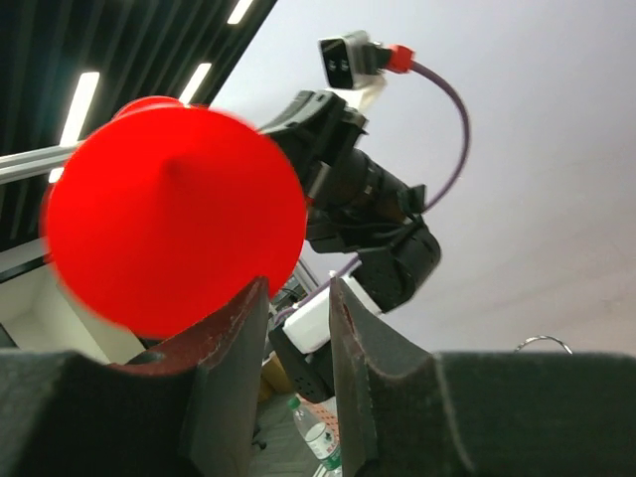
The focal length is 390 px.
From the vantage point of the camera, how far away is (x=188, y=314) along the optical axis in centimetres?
14.2

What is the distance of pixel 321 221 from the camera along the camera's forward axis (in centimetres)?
39.1

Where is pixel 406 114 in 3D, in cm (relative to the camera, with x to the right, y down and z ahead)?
(15.9, -21.0, 66.8)

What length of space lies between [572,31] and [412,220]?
373mm

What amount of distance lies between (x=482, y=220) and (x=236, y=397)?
666 mm

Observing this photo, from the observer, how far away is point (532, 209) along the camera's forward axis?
0.62 m

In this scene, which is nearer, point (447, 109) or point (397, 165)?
point (447, 109)

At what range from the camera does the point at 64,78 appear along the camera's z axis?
2165 millimetres

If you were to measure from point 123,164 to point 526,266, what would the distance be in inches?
27.02

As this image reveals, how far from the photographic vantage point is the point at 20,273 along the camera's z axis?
3.28 metres

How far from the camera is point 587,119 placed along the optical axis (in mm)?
534

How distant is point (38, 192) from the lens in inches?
116.49

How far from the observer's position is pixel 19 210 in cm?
296.3

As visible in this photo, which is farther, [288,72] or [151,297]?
[288,72]

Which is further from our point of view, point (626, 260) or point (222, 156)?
point (626, 260)

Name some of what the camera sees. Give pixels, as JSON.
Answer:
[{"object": "blurred red glass", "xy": [175, 213]}]

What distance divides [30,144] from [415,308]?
2709 mm

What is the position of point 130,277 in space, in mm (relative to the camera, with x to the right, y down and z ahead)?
(-65, 15, 136)
